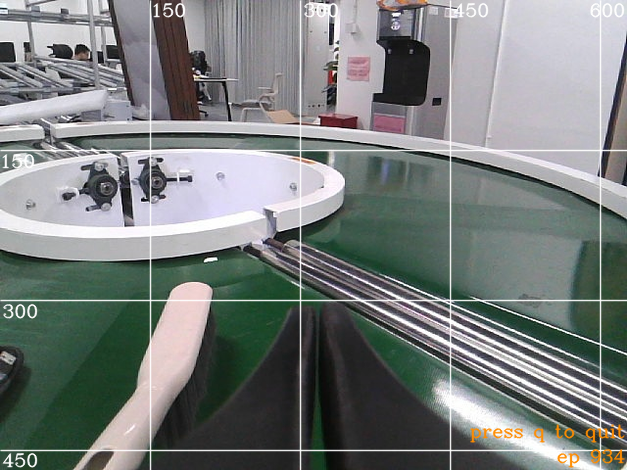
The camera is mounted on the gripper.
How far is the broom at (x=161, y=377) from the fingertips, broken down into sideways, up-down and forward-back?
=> 9.4 cm to the left, 13.3 cm down and 15.1 cm forward from the fingertips.
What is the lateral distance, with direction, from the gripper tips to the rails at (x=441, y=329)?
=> Should be 13.1 cm to the right.
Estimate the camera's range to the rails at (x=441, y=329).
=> It's 48.6 cm away.
